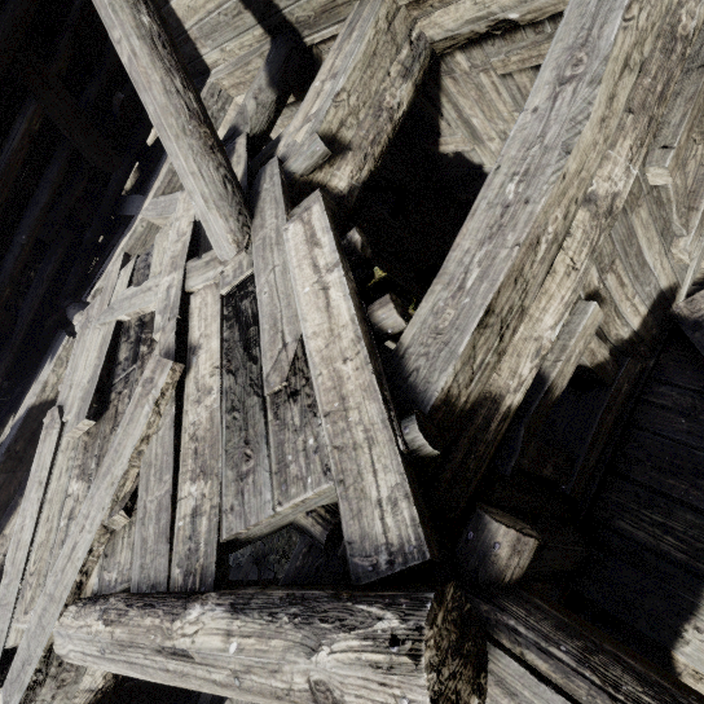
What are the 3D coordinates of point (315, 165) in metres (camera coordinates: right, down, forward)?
(-0.33, -1.72, 3.95)

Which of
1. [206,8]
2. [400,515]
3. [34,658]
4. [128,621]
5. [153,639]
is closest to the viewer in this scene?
[400,515]

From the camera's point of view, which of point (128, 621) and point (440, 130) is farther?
point (440, 130)

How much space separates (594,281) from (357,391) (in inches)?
80.6

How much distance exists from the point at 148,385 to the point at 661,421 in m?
4.63

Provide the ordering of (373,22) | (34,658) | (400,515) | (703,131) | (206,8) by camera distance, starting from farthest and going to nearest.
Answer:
(206,8), (373,22), (703,131), (34,658), (400,515)

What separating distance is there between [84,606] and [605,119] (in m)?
4.29

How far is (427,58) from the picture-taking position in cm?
450

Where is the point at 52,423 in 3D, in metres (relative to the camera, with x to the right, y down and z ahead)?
(-3.13, 0.77, 4.45)

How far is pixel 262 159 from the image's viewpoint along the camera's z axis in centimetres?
447

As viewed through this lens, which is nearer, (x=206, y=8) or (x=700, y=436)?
(x=700, y=436)

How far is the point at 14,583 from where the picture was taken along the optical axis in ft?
11.2

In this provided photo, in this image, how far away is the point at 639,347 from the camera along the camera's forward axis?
12.5ft

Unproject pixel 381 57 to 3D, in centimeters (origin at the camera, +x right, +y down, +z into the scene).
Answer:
(30, -290, 424)

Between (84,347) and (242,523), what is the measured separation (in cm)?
394

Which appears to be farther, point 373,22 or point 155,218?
point 155,218

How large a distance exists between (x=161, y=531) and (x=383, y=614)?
69.2 inches

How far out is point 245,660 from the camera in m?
1.60

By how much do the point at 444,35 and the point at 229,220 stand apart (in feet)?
9.65

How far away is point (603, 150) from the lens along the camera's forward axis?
2.44 meters

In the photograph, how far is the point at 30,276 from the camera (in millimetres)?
6899

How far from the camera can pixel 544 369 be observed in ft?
9.19

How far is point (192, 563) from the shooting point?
7.40 feet
